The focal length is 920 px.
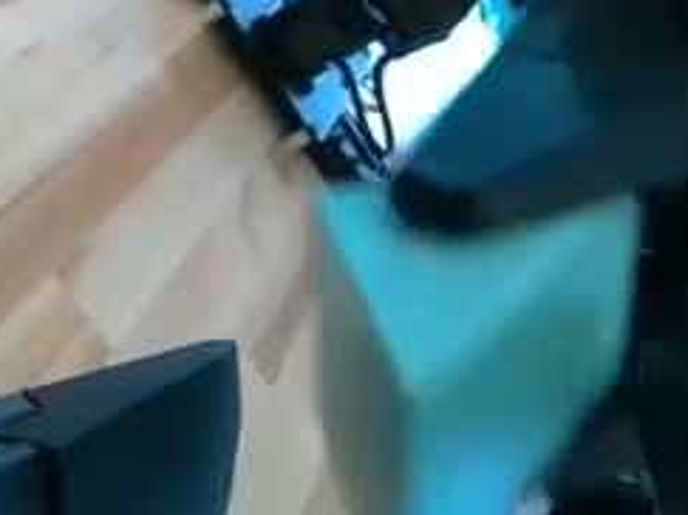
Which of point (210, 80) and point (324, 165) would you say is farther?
point (324, 165)

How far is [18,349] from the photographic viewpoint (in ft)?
1.208

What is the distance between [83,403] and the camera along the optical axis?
81 mm

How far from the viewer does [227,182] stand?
0.563 metres

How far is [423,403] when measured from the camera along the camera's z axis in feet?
0.273

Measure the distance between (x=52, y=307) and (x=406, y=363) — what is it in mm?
337

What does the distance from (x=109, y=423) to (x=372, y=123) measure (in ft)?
2.133

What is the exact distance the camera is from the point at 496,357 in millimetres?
91

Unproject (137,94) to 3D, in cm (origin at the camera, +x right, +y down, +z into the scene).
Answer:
(-11.7, -9.3, 51.9)

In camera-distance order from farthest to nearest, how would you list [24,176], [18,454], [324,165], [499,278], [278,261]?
[324,165]
[278,261]
[24,176]
[499,278]
[18,454]

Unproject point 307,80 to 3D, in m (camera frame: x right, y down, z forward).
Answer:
(-0.027, -0.128, 0.661)

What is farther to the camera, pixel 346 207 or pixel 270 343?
pixel 270 343

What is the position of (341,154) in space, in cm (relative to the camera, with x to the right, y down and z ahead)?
(-0.2, -7.7, 68.4)

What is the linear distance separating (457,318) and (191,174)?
45.8cm

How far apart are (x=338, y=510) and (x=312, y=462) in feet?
0.102

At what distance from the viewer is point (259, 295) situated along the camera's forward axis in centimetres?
54.2

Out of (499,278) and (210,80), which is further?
(210,80)

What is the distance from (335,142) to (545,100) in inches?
22.73

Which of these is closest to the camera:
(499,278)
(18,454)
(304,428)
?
(18,454)

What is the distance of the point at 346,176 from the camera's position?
69.0 centimetres

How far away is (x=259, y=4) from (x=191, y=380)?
59.7cm

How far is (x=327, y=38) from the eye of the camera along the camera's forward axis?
0.644 metres

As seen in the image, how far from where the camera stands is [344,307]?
0.317ft
